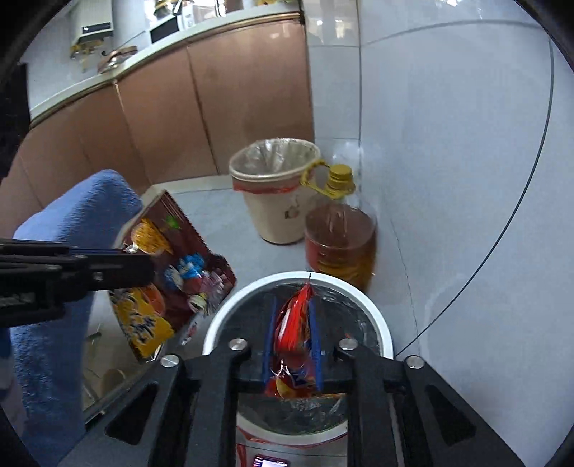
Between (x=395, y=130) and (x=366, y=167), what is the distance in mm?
262

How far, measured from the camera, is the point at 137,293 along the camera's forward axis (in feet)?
0.347

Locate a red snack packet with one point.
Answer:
(292,323)

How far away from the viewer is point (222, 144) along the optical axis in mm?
869

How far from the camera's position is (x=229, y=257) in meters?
0.741

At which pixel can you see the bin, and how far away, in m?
(222, 320), 0.295 m

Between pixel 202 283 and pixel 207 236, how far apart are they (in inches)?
29.23

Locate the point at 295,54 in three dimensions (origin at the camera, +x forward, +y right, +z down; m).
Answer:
(0.569, 0.014, -0.668)

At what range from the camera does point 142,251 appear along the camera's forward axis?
0.117 metres

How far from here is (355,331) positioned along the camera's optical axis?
0.311 m

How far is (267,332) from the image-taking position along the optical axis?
8.6 cm

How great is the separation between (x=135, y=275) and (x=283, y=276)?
254 millimetres

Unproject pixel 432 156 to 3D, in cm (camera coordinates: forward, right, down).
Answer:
(18.4, 14.6, -9.1)

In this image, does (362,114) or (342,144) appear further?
(342,144)

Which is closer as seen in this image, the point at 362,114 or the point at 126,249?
the point at 126,249

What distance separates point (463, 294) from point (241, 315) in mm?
294

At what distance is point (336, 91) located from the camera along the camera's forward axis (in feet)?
1.705

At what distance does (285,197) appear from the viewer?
23.33 inches

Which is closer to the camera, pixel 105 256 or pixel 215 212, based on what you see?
pixel 105 256
